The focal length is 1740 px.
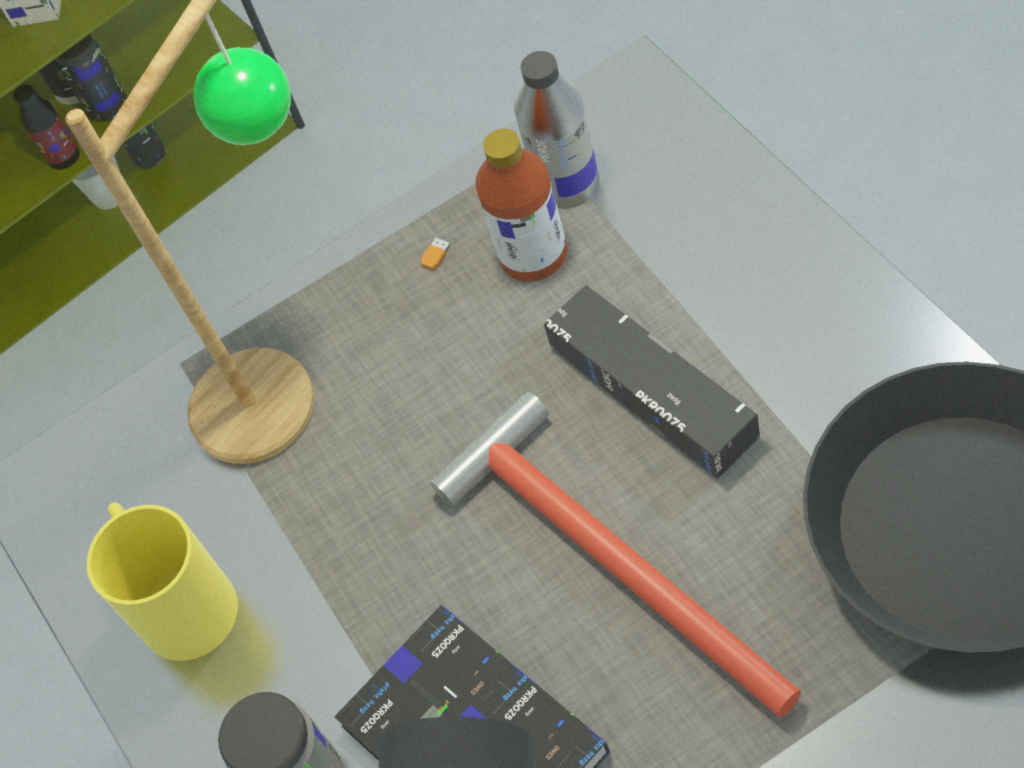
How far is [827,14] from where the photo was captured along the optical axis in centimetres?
259.6

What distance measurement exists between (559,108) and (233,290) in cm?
118.1

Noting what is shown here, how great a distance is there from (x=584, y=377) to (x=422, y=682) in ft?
0.977

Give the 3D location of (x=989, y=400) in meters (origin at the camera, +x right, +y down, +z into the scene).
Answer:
(0.371, 0.013, 1.350)

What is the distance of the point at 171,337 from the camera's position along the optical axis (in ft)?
8.220

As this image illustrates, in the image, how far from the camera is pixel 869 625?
4.246 ft

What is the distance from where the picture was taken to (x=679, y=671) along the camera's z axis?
1302 mm

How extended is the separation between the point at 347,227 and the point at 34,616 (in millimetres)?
710

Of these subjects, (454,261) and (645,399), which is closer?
(645,399)

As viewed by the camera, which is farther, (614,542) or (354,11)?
(354,11)

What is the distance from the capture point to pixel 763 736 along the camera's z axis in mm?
1265

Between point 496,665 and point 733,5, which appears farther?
point 733,5

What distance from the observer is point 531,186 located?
1412 millimetres

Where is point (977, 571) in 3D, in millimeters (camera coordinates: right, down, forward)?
(348, 140, 1296)

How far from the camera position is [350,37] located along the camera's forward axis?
9.003 feet

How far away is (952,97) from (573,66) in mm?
562

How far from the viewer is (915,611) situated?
1.289 meters
